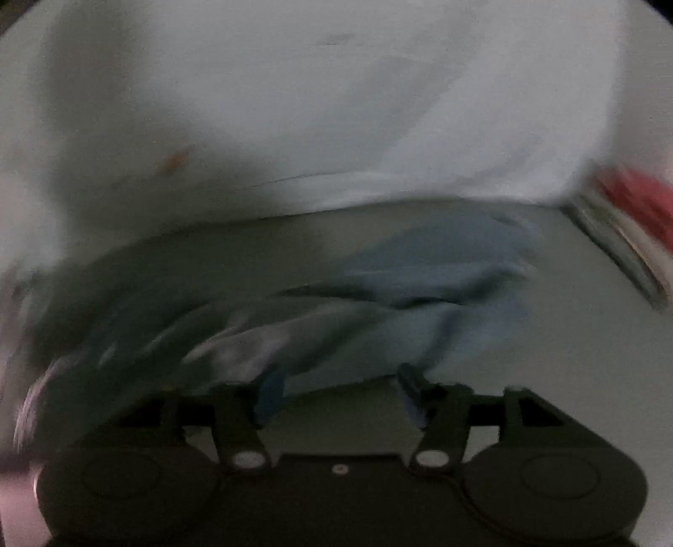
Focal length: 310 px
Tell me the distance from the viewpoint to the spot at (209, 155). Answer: 366mm
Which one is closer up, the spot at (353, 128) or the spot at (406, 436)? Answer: the spot at (406, 436)
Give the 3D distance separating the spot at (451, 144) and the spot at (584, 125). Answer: 283mm
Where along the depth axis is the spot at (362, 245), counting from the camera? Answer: 460mm
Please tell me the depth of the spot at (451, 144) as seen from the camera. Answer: 395mm
